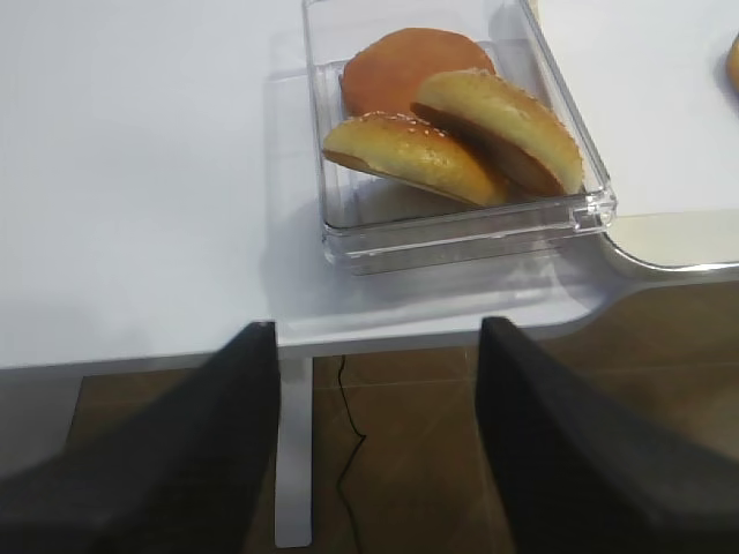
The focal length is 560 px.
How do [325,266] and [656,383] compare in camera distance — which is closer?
[325,266]

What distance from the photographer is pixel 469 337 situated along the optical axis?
28.6 cm

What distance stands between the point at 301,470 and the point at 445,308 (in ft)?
2.697

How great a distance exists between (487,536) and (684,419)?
0.428 metres

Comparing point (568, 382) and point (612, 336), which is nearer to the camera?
point (568, 382)

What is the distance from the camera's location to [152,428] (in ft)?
0.247

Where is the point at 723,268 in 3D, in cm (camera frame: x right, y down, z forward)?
(17.2, 0.9, 27.9)

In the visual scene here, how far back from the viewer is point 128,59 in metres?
0.400

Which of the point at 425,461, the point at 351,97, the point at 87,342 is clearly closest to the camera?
the point at 87,342

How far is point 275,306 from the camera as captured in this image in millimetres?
292

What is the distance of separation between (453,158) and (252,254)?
12.7cm

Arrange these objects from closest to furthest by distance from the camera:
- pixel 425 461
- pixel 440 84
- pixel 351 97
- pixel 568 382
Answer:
pixel 568 382
pixel 440 84
pixel 351 97
pixel 425 461

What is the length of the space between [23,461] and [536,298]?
100.9cm

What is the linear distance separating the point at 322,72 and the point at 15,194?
20.3 centimetres

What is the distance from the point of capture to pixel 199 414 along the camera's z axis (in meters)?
0.079

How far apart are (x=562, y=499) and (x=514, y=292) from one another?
0.725 ft

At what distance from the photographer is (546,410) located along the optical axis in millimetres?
82

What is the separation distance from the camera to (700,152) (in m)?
0.332

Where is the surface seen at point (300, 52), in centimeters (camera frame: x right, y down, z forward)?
(-4.9, -13.8, 39.5)

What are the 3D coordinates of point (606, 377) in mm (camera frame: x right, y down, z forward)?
(450, 243, 1087)

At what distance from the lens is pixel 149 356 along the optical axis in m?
0.282

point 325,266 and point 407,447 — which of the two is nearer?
point 325,266

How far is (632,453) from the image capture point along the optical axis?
6.8 cm
